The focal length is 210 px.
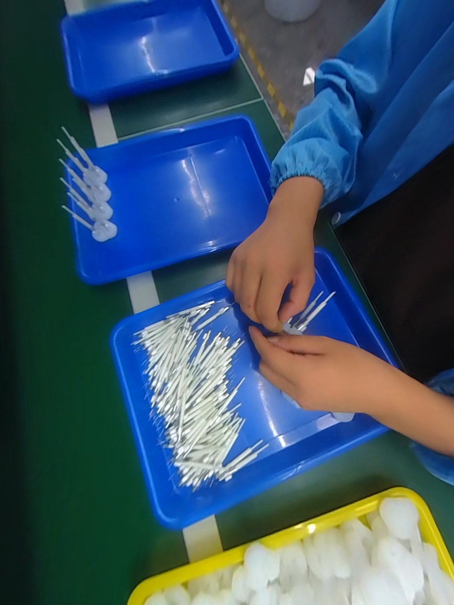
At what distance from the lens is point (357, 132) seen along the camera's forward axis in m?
0.26

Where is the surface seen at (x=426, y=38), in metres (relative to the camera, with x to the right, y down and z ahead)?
(0.170, -0.224, 0.182)

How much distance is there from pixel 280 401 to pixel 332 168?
0.980 feet

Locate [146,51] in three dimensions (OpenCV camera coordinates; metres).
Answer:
(-0.179, -0.555, 0.477)

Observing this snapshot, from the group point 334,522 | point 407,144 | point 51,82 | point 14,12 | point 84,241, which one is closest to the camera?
point 407,144

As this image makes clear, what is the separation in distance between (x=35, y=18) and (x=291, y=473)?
1255mm

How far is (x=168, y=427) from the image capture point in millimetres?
273

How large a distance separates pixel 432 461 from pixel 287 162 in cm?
36.6

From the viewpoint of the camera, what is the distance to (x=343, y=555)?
21.9cm

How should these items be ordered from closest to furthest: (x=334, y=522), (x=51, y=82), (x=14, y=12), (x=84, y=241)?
(x=334, y=522)
(x=84, y=241)
(x=14, y=12)
(x=51, y=82)

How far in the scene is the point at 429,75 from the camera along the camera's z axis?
0.603ft

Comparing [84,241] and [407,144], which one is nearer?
[407,144]

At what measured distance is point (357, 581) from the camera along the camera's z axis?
8.07 inches

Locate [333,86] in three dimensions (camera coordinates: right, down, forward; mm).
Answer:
(135, -272, 271)

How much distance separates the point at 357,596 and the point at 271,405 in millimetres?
175

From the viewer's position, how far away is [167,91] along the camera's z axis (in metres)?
0.46

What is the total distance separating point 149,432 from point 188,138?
478 millimetres

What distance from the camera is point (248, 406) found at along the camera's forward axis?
11.21 inches

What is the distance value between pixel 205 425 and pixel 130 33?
2.618 ft

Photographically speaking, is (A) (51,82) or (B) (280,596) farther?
(A) (51,82)

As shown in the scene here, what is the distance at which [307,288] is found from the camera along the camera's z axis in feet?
0.81

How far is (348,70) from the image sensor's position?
0.26 metres

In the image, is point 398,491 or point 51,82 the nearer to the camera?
point 398,491
